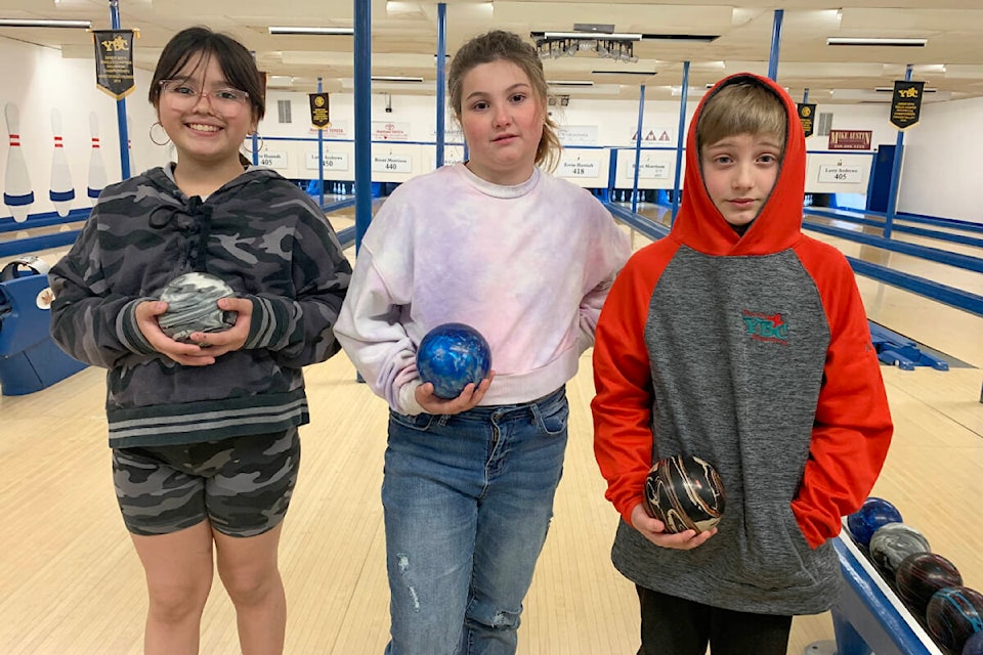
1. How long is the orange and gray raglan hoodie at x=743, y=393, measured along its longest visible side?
About 0.83 meters.
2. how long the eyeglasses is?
About 0.14 meters.
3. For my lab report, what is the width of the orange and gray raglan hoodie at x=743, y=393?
About 0.45 meters.
